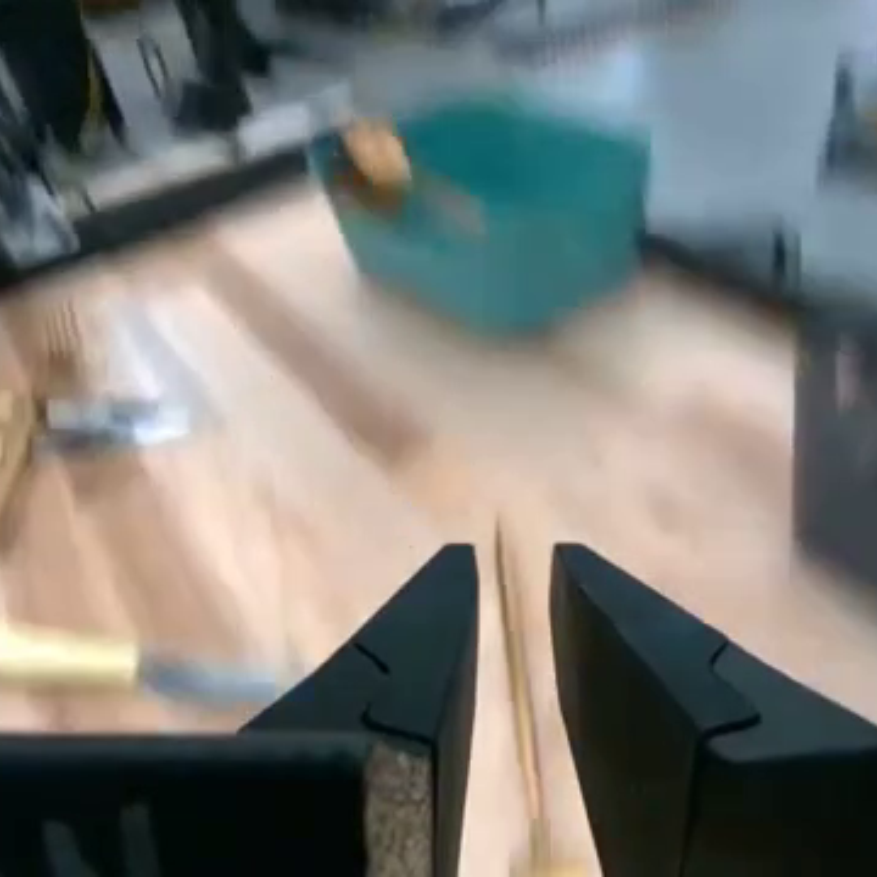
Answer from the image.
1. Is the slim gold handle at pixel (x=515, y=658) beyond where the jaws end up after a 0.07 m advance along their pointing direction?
Yep
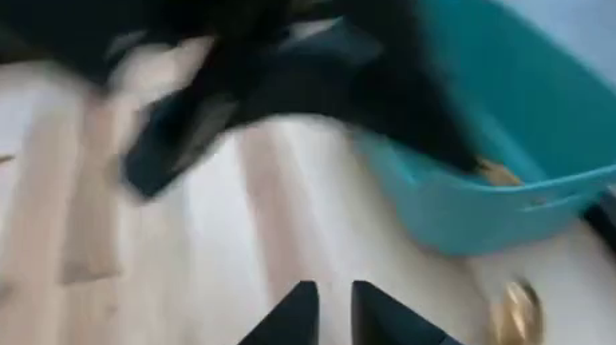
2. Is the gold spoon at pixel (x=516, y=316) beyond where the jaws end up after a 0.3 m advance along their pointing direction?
Nope
